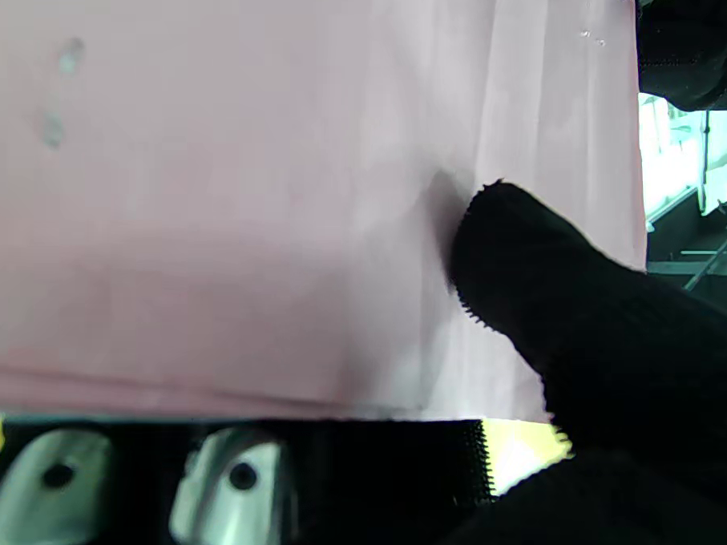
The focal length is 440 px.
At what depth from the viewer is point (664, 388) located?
5.8 cm

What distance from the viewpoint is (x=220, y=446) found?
6.7cm

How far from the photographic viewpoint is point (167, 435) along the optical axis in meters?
0.07

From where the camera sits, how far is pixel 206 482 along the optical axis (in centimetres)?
6.3

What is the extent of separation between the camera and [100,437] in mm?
63

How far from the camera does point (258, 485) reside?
64mm

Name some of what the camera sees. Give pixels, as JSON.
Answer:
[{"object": "pink documents", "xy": [203, 213]}]
